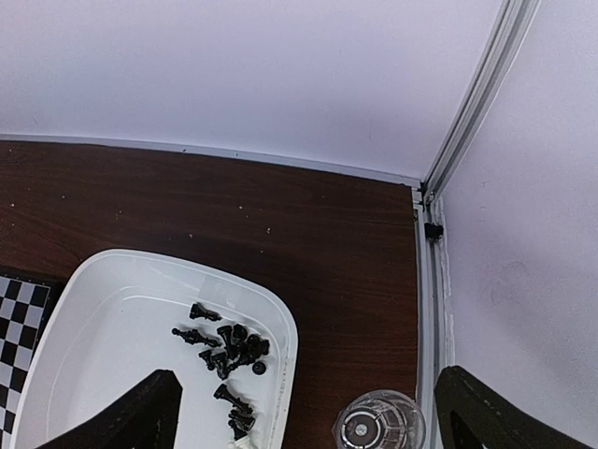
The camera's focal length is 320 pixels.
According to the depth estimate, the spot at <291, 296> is 0.397 meters from the camera.
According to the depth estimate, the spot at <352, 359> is 0.354 meters from the camera.
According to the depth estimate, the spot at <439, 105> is 0.423 meters from the camera.
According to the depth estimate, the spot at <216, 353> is 0.340 meters from the camera.
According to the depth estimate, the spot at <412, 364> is 0.353 meters from the camera.
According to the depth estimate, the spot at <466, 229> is 0.419 meters from the camera.
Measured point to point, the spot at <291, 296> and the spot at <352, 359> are 0.111 meters apart.
